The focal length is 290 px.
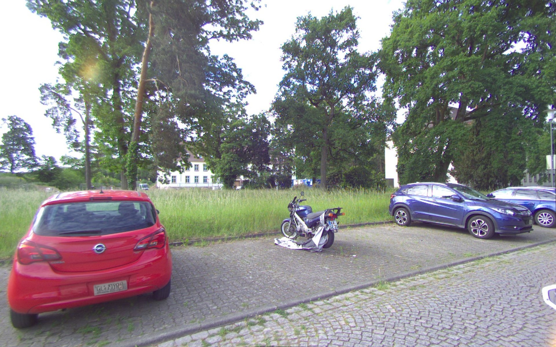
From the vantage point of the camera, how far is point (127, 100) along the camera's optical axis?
2515 cm

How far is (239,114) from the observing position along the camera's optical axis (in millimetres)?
56593

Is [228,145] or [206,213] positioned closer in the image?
[206,213]

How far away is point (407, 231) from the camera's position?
8989 mm

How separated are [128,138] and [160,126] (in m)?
9.12

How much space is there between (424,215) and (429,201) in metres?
0.49

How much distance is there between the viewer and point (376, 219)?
1102cm

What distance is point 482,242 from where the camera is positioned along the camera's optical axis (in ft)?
25.0

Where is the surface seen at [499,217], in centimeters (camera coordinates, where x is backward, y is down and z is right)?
(-795, 113, 611)

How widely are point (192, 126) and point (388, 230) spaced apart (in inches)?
972

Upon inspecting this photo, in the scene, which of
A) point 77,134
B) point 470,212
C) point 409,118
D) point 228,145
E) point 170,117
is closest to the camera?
point 470,212

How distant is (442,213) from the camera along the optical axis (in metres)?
9.21

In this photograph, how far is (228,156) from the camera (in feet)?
160

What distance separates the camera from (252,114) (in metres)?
56.2

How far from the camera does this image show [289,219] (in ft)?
25.9

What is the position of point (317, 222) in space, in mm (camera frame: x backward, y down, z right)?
(-6625, 1056, 868)

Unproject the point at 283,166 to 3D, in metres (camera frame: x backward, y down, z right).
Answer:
(-51.21, -1.66, 0.51)

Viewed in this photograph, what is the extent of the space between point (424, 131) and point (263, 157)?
29786 mm

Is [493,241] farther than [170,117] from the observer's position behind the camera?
No

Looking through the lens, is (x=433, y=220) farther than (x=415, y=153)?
No

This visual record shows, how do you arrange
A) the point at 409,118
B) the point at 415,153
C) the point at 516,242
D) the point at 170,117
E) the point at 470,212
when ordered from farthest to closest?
the point at 409,118, the point at 415,153, the point at 170,117, the point at 470,212, the point at 516,242

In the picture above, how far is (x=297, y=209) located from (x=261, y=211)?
2.06 m

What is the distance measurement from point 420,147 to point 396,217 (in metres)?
19.4
